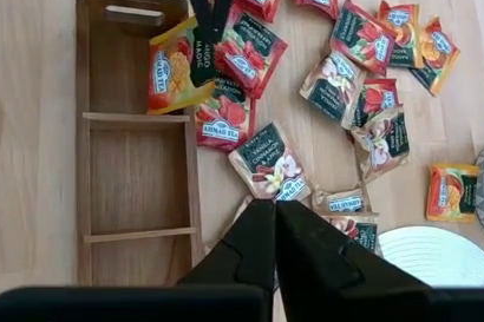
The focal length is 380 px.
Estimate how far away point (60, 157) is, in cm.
27.3
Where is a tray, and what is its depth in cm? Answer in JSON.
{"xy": [137, 204], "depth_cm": 28.5}
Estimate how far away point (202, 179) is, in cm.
31.4
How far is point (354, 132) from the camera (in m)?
0.37
